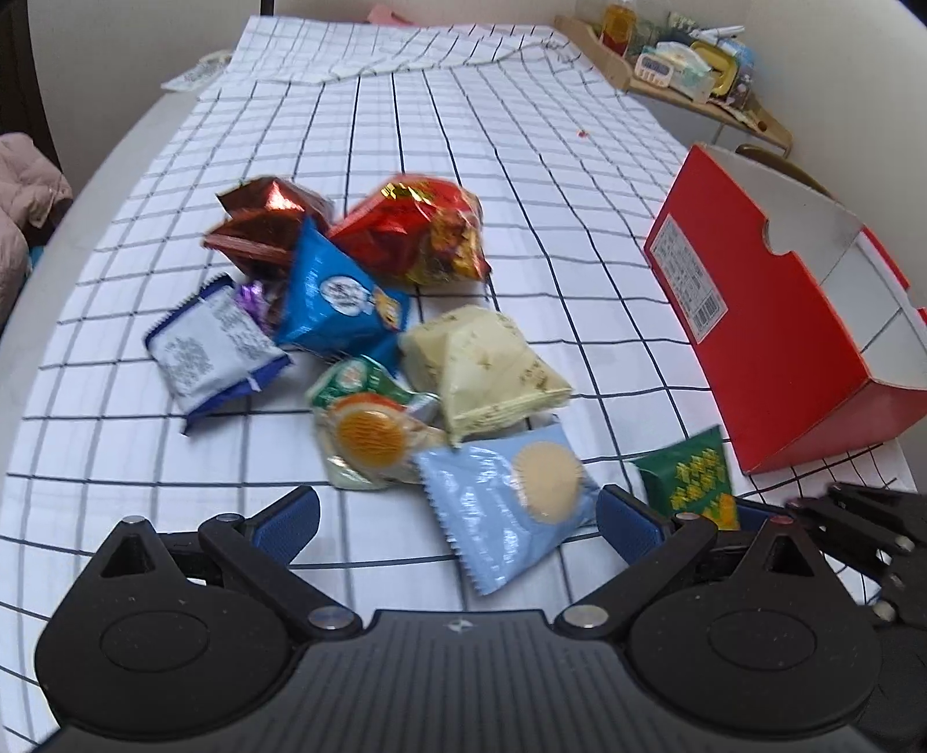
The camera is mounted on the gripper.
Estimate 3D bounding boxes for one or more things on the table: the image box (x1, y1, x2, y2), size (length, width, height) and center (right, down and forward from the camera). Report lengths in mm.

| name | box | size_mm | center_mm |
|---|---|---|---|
| light blue snack packet | [415, 423, 599, 595] | [65, 59, 35] | [19, 53, 180] |
| clear green candy packet | [306, 356, 440, 491] | [50, 48, 40] | [-46, 22, 186] |

